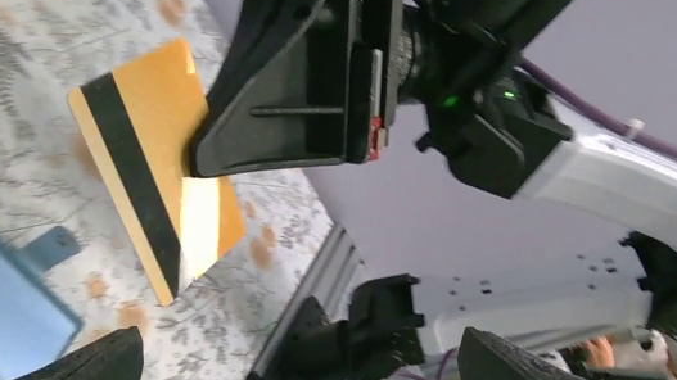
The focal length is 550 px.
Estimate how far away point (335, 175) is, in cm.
81.8
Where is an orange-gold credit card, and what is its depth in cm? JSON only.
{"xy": [139, 107], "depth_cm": 18.3}
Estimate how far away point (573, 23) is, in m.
0.652
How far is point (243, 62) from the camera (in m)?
0.220
